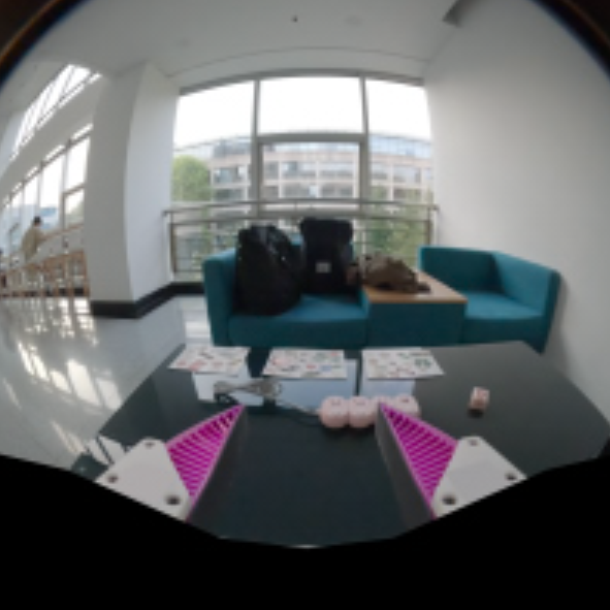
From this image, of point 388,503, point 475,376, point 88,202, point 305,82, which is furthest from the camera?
point 305,82

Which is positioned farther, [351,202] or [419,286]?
[351,202]

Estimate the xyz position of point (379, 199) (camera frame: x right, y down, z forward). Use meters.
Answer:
(0.891, -1.264, 3.003)

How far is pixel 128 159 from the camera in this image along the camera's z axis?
2090mm

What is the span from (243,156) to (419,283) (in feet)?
9.389

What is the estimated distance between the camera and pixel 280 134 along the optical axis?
288.2 cm

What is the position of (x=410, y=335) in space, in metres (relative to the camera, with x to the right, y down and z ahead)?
(0.451, 0.133, 1.099)

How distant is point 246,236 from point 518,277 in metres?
1.605

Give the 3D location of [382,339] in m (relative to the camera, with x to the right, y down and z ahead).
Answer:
(0.327, 0.144, 1.111)

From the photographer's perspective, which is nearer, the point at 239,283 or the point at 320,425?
the point at 320,425

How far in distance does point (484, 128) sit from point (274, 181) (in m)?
2.478

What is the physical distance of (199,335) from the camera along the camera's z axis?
215.9 centimetres

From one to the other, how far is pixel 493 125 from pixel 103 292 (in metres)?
4.197

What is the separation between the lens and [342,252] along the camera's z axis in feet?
4.887

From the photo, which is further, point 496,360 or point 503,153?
point 503,153

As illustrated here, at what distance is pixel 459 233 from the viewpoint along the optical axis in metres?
2.268

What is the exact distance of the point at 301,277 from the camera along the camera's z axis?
4.792ft

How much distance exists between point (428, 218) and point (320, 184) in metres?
1.370

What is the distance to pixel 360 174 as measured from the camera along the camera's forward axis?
9.713 ft

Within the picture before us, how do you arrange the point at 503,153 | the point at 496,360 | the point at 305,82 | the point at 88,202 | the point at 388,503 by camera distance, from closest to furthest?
the point at 388,503
the point at 496,360
the point at 503,153
the point at 88,202
the point at 305,82

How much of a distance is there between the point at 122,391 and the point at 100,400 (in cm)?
17.4

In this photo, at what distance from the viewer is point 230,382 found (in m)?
0.588

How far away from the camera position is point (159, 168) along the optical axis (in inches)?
107.25
